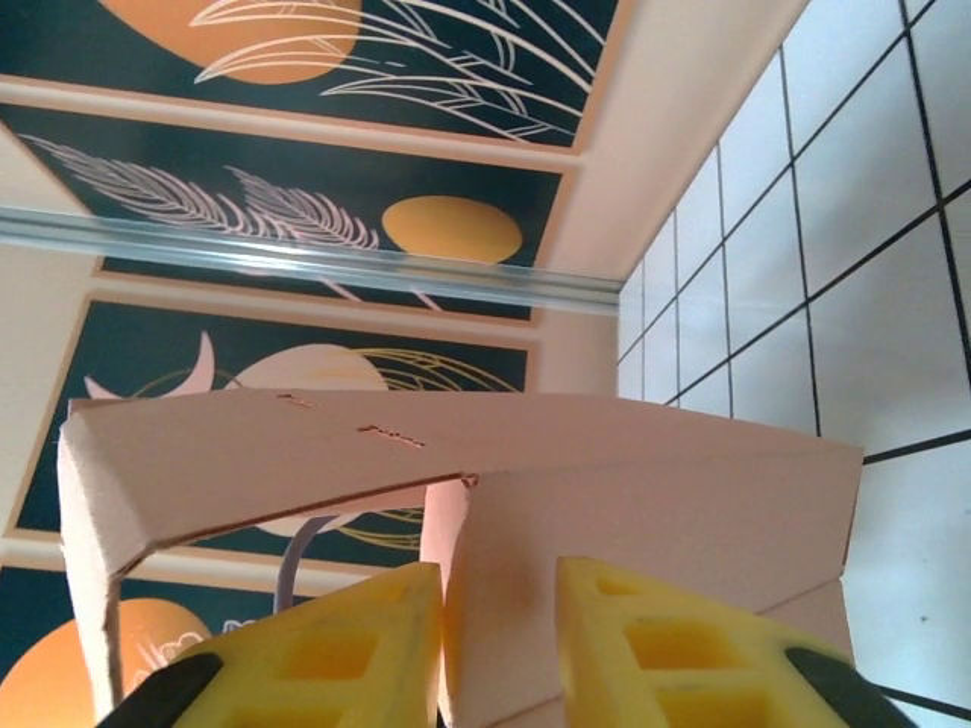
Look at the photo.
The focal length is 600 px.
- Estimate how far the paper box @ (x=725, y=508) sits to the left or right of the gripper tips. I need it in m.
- Right by 0.054 m
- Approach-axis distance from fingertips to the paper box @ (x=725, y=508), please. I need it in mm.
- 43 mm
